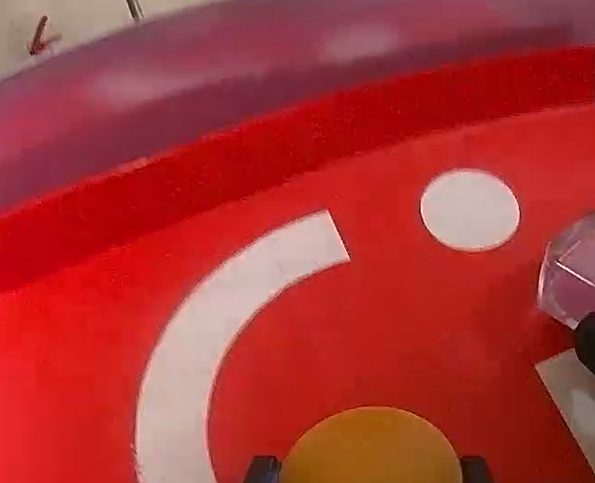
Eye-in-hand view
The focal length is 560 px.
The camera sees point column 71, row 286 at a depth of 0.17 m.
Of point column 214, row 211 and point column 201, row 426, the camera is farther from point column 214, row 211.
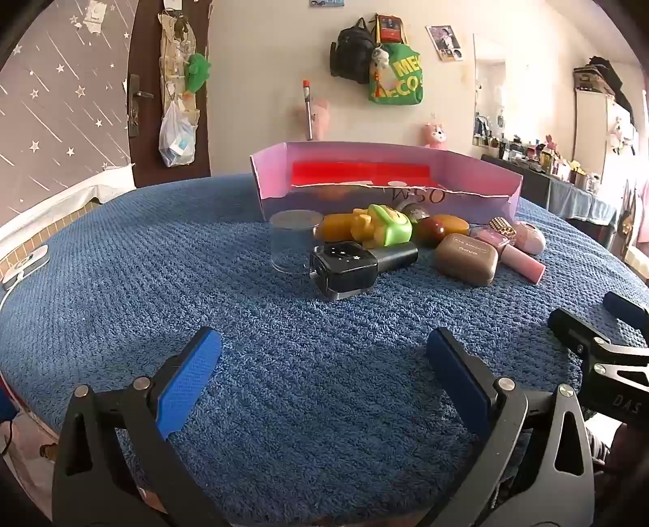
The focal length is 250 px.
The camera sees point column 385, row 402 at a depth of 0.08 m.
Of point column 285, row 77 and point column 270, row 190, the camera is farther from point column 285, row 77.
